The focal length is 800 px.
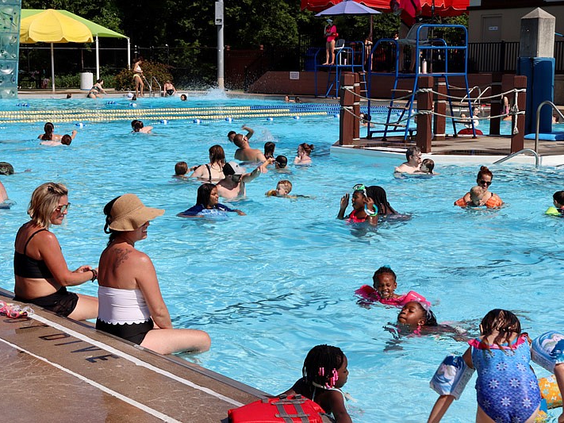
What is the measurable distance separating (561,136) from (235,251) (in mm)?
11131

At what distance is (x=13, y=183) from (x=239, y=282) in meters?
7.18

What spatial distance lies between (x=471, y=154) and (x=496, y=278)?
7.34 meters

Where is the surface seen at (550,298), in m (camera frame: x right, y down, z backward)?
(2.60, 0.84, -7.70)

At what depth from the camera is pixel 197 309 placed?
295 inches

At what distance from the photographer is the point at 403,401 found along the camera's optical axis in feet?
18.3

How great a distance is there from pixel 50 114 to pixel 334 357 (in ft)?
72.4

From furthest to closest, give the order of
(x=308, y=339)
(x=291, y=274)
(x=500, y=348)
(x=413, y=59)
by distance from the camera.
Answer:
(x=413, y=59)
(x=291, y=274)
(x=308, y=339)
(x=500, y=348)

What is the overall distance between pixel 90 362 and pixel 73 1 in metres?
38.1

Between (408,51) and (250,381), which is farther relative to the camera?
(408,51)

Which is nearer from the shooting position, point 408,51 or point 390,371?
point 390,371

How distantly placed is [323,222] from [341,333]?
4183 mm

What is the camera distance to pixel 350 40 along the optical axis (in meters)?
41.0

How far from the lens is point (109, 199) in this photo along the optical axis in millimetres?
12930

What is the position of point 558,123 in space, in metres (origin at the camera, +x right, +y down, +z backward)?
(8.59, -2.73, -24.68)

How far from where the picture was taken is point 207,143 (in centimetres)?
2039

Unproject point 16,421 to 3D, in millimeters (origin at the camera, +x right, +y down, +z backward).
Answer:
(-1263, 995, -3804)

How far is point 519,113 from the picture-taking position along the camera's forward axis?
576 inches

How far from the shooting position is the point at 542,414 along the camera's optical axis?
4363 mm

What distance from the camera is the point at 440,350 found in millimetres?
6337

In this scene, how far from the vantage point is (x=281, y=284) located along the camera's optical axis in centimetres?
827

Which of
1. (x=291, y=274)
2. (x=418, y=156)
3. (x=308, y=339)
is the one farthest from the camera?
(x=418, y=156)
